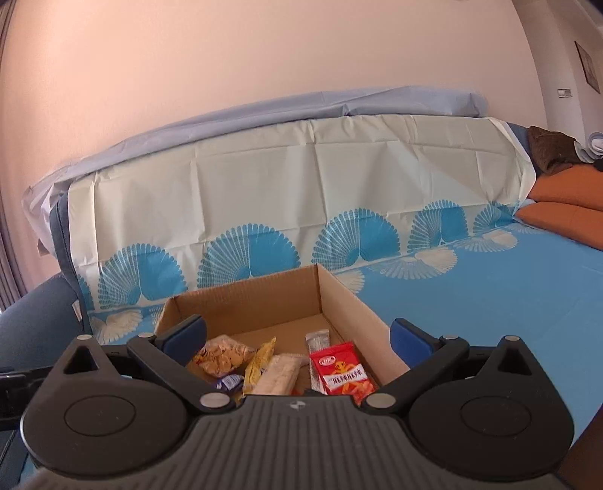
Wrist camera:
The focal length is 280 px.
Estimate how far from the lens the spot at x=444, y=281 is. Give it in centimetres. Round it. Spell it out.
Sixty-three centimetres
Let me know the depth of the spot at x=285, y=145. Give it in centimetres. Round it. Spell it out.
Seventy-three centimetres
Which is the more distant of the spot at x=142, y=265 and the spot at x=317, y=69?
The spot at x=317, y=69
